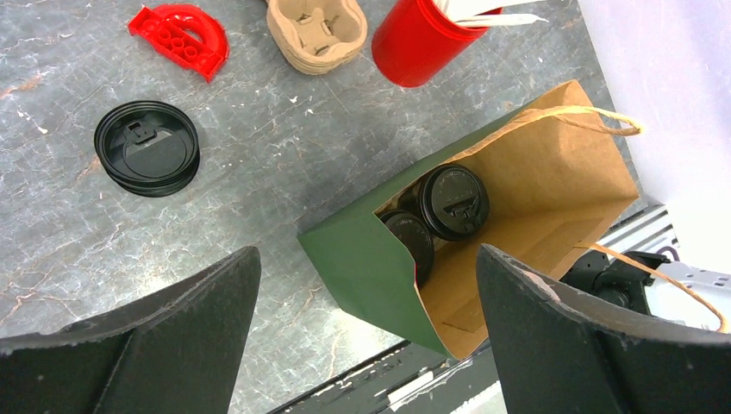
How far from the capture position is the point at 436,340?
0.784 feet

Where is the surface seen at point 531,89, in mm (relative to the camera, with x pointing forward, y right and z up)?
(641, 277, 206)

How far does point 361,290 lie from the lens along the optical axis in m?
0.34

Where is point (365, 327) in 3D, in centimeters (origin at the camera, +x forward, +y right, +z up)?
(48.8, -0.7, -15.6)

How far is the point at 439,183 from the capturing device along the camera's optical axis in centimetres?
42.0

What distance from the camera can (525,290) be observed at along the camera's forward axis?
0.10 m

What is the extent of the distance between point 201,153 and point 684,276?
59.5 cm

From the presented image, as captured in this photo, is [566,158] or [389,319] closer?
[389,319]

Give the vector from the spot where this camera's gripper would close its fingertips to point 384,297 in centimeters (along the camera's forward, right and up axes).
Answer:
(13.6, 1.2, -4.9)

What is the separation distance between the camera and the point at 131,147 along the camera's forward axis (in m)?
0.38

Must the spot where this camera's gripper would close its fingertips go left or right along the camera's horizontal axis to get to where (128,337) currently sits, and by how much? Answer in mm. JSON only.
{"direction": "left", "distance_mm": 43}

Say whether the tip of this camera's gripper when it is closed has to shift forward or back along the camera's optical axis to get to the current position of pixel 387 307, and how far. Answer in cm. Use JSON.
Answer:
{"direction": "forward", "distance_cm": 14.6}

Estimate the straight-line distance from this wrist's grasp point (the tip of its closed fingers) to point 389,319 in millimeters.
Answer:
173

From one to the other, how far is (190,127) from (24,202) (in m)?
0.18

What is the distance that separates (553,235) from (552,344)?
0.26 metres

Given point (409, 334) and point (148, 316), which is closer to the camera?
point (148, 316)

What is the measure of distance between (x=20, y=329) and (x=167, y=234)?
15.5cm

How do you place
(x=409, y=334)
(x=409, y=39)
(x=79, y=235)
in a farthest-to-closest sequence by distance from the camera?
1. (x=409, y=39)
2. (x=79, y=235)
3. (x=409, y=334)

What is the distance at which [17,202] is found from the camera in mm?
371

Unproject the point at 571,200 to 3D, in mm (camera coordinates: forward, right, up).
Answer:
(350, 189, 7)

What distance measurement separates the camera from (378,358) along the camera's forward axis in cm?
49.1

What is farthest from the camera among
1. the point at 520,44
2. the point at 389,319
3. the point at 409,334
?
the point at 520,44

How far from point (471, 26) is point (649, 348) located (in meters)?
0.43

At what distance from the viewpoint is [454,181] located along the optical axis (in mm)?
428

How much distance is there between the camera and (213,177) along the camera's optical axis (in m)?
0.44

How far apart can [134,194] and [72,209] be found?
59mm

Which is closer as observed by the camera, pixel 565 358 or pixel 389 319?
pixel 565 358
